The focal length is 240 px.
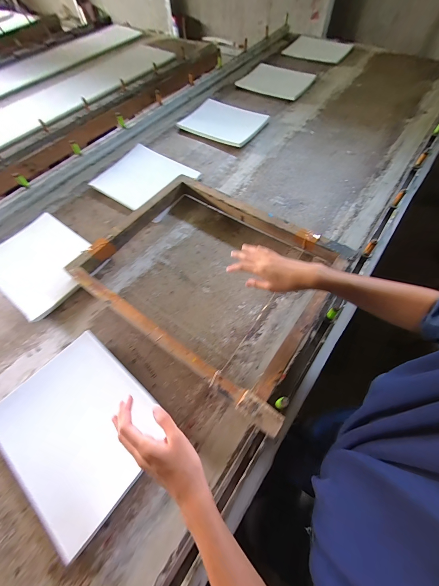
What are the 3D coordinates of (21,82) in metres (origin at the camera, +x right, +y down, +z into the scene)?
(-1.079, -1.144, 1.321)

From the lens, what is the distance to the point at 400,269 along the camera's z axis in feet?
5.331

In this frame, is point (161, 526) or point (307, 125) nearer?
point (161, 526)

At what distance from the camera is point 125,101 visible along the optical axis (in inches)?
43.66

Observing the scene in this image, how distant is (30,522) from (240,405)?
364 mm

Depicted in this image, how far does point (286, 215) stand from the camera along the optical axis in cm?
64.7

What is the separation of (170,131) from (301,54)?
907 mm

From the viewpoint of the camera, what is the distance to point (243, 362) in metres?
0.464

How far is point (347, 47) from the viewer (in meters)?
1.211

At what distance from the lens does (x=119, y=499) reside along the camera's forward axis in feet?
1.209

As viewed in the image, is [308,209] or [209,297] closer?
[209,297]

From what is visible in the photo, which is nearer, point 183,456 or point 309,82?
point 183,456

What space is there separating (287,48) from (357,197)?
42.07 inches

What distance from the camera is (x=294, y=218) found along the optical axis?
639 mm

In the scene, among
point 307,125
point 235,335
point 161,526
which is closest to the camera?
point 161,526

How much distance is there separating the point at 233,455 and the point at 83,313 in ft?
1.372

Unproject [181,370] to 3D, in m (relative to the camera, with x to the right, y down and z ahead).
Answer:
(-0.073, 0.147, 0.461)

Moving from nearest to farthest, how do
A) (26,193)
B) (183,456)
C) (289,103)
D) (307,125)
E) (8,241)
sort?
1. (183,456)
2. (8,241)
3. (26,193)
4. (307,125)
5. (289,103)

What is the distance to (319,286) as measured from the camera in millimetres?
381

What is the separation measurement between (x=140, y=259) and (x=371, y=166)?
2.440 feet

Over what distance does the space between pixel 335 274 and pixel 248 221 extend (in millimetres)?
293

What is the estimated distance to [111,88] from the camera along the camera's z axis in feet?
3.438

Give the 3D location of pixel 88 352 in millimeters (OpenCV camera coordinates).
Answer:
(-253, 115, 467)
